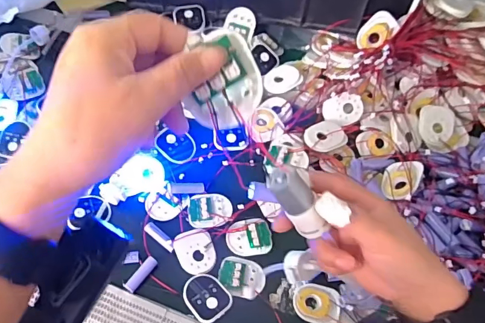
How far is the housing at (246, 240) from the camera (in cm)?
54.5
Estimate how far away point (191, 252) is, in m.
0.525
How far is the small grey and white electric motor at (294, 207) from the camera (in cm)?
30.5
